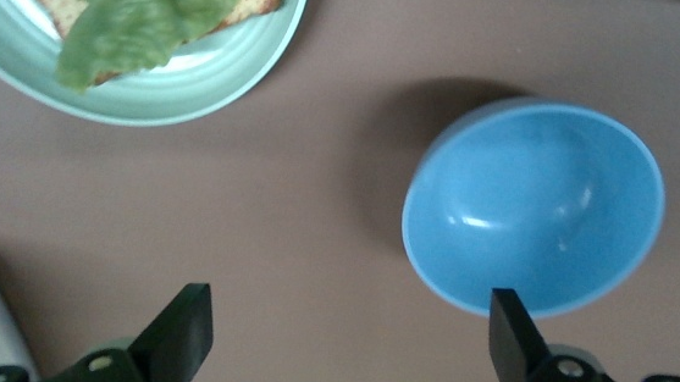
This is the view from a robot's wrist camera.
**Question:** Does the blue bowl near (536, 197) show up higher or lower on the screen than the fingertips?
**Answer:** The blue bowl near (536, 197) is higher in the image.

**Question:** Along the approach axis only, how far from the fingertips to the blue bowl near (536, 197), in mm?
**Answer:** 128 mm from the fingertips.

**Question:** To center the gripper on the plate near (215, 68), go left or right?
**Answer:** Confirmed: left.

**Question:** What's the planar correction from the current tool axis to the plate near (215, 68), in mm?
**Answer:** Shift 82 mm left and 90 mm up.

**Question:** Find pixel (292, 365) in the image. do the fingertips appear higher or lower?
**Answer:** The fingertips are higher in the image.

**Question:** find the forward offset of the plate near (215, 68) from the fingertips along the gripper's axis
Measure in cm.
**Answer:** 10.6 cm forward.

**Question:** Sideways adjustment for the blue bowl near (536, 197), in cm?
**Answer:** Just about 10.6 cm right.

